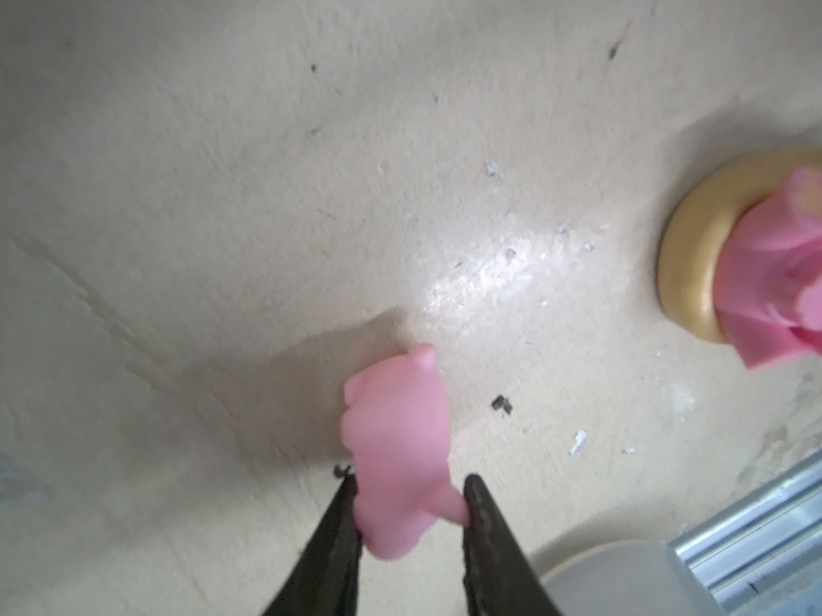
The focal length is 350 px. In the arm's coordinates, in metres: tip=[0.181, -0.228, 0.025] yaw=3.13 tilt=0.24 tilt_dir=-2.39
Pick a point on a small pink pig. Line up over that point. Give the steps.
Small pink pig: pixel (394, 437)
Spot straight below the gripper: (412, 496)
Offset right in the picture: about -0.005 m
Offset up in the picture: about 0.026 m
Picture right, in the arm's axes = (cos(yaw), sin(yaw)) = (cos(3.13), sin(3.13)) = (-1.000, 0.012)
Picture up, in the arm's axes = (-sin(yaw), cos(yaw)) = (-0.012, -1.000)
Move = offset right * picture right + offset up * picture up = -0.005 * (-1.000, 0.012) + 0.026 * (-0.012, -1.000) = (0.005, -0.026) m
Goal = tip + move = (0.181, -0.228) + (0.005, -0.026) = (0.186, -0.254) m
Length of the move = sqrt(0.005^2 + (-0.026)^2) = 0.026 m
Lined up to begin with (within 0.02 m)? 0.026 >= 0.02, so no
